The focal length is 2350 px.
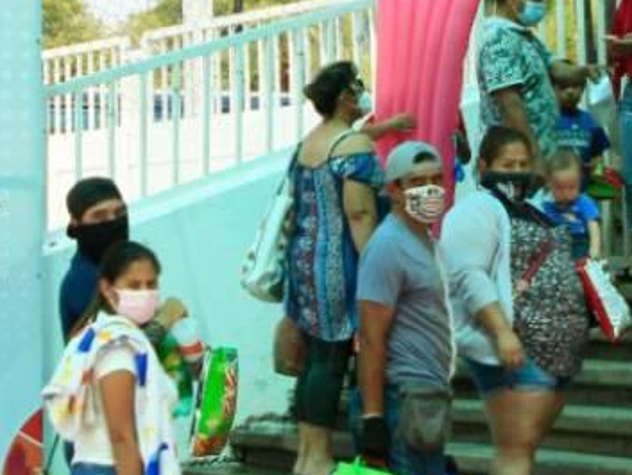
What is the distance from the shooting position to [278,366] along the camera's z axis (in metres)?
9.85

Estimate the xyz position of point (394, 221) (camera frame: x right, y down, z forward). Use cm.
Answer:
(25, -5, 748)

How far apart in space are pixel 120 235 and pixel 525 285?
1.47 metres

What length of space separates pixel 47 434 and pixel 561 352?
3103mm

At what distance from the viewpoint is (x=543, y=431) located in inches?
313

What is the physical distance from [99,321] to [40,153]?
11.0 ft

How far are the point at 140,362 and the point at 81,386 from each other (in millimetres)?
181

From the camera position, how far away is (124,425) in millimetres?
6655

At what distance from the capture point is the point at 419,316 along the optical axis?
7.44m

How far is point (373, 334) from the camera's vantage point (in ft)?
24.1

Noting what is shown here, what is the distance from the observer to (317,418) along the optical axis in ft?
31.6

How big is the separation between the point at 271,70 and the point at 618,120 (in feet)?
7.33

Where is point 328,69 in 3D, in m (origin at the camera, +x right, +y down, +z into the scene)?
(0.05, -0.67, 9.39)

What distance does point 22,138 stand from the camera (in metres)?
10.00

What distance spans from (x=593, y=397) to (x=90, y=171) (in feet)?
14.0

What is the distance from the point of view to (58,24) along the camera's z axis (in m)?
51.0

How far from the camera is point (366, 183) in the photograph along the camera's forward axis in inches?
366

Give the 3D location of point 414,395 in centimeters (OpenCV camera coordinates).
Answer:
(31, 49, 736)
